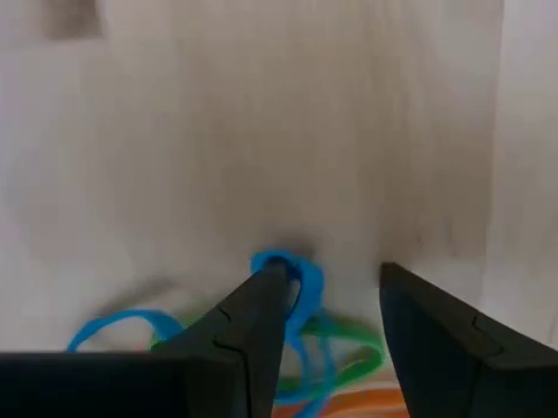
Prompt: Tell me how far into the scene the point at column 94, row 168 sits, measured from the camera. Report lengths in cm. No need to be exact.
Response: 11 centimeters

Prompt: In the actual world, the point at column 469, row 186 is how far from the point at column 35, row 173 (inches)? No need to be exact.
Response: 5 inches

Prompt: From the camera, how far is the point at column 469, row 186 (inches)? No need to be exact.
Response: 4 inches

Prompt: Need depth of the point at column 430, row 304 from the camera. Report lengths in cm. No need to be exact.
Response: 8 centimeters

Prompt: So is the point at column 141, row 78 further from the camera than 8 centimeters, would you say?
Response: yes

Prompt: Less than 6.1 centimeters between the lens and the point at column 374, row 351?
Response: no

